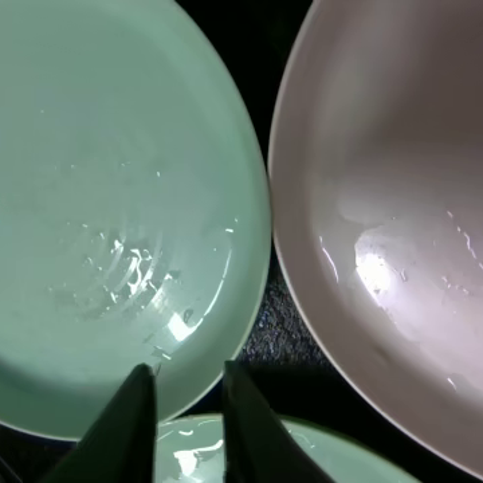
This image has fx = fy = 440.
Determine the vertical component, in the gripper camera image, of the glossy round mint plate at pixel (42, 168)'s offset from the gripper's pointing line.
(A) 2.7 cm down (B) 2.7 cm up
B
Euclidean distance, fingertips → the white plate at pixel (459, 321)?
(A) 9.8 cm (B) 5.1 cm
A
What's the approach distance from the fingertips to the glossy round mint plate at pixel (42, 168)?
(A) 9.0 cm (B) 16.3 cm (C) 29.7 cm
A
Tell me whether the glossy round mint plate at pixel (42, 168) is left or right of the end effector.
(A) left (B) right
A
